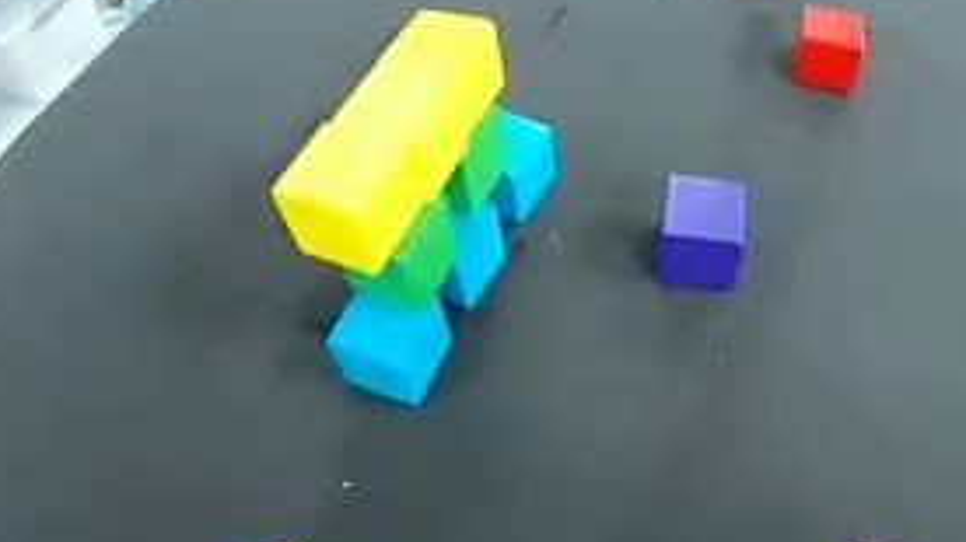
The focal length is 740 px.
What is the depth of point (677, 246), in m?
0.263
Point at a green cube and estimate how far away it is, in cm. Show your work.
Position in the image: (418, 267)
Endpoints: (380, 295), (454, 231)
Size in the image = sqrt((454 - 380)^2 + (295 - 231)^2) = 98 px
True size: about 3.3 cm
Depth = focal length * true size / size in the image = 740 * 3.3 / 98 = 24.9 cm
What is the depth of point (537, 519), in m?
0.233
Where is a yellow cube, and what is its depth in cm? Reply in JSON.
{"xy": [348, 197], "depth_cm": 19.6}
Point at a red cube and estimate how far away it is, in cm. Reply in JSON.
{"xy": [831, 47], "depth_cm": 32.3}
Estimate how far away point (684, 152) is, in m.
0.323
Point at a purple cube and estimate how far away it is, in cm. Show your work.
Position in the image: (705, 211)
Endpoints: (698, 289), (705, 181)
Size in the image = sqrt((705 - 698)^2 + (289 - 181)^2) = 108 px
True size: about 4.0 cm
Depth = focal length * true size / size in the image = 740 * 4.0 / 108 = 27.4 cm
